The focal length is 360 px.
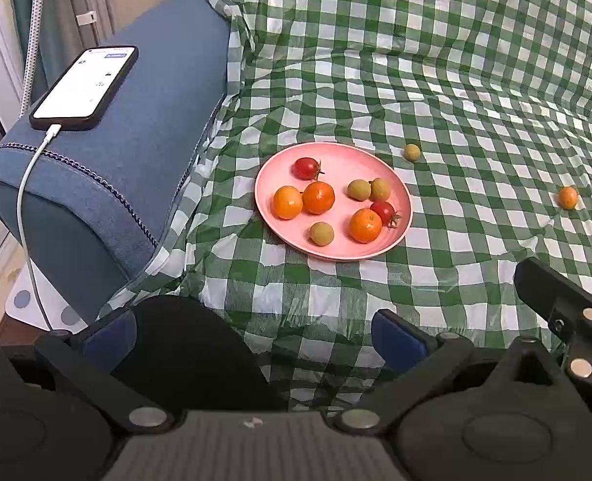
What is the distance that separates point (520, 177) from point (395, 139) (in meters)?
0.245

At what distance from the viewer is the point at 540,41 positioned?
0.636m

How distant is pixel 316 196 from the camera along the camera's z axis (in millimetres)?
430

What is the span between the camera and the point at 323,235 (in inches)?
16.22

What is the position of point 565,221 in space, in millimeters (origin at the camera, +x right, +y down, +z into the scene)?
(468, -26, 494)

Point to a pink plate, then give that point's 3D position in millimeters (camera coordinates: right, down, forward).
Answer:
(282, 234), at (-14, -7, 397)

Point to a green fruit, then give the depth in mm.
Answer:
(412,152), 541 mm

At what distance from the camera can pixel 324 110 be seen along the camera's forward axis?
598 millimetres

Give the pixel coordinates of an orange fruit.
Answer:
(566, 196)

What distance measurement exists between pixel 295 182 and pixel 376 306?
200 millimetres

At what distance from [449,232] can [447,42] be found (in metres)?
0.498

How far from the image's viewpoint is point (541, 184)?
1.777ft

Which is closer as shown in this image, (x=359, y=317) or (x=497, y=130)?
(x=359, y=317)

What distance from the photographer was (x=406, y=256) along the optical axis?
43.0 cm

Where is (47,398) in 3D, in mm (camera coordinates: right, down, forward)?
(-48, 32, 54)

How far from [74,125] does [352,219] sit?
0.318m

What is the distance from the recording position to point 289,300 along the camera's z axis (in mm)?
362

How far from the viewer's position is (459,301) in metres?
0.389

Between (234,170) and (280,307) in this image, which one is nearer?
(280,307)

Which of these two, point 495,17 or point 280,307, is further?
point 495,17
